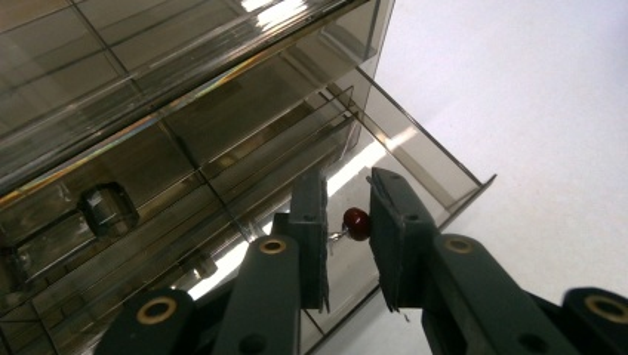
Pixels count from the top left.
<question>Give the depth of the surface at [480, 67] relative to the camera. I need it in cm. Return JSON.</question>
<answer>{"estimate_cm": 22.0}</answer>
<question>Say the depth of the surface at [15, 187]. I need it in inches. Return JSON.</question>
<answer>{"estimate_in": 2.5}</answer>
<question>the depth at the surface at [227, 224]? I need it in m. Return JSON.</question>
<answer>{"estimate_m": 0.152}</answer>
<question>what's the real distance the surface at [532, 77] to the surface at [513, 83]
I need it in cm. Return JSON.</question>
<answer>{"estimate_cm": 1.6}</answer>
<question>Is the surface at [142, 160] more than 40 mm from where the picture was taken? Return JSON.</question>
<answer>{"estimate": true}</answer>
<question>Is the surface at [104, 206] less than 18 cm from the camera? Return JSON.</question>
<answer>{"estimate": true}</answer>
